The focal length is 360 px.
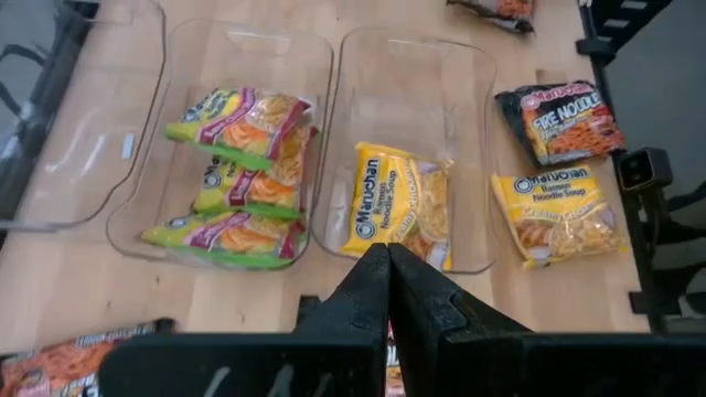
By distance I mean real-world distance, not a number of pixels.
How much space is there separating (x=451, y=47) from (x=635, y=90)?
5.426ft

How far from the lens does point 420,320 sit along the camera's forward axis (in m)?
0.071

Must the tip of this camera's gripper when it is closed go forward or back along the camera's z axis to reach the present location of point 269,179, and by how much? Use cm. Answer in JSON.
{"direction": "forward", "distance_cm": 26.3}

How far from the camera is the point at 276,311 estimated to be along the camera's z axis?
1.239 ft

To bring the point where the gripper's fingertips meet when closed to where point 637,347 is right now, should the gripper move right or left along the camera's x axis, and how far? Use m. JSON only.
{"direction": "right", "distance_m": 0.018}

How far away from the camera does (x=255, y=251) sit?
0.942ft

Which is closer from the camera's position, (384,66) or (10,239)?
(10,239)

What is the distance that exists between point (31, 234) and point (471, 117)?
0.540 m

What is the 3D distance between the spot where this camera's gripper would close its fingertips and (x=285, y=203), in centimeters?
26.3

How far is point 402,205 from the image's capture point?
0.387 metres

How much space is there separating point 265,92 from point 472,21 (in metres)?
0.341

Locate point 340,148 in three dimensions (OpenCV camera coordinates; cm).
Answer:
(-1.9, -6.8, 45.1)

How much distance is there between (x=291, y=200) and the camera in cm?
36.1

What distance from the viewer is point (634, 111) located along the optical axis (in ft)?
5.281

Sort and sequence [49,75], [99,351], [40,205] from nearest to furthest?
[99,351]
[40,205]
[49,75]

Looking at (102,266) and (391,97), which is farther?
(391,97)

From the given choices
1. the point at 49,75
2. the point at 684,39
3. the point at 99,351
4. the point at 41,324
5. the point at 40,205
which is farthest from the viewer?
the point at 684,39

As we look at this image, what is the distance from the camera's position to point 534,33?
54.7 centimetres

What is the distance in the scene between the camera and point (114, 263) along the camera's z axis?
0.381 m

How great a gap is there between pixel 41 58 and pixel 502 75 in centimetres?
60.4

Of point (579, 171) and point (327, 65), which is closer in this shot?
point (579, 171)

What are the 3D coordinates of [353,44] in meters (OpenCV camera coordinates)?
(-0.003, -0.226, 0.510)

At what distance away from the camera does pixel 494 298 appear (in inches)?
15.83

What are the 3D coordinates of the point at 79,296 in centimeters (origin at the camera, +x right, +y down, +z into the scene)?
(-28.7, 9.7, 36.7)

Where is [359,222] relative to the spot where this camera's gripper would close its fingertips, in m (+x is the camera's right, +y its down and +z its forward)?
(-0.007, 0.002, 0.274)

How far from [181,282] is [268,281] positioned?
92mm

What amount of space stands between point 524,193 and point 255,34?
41.6 cm
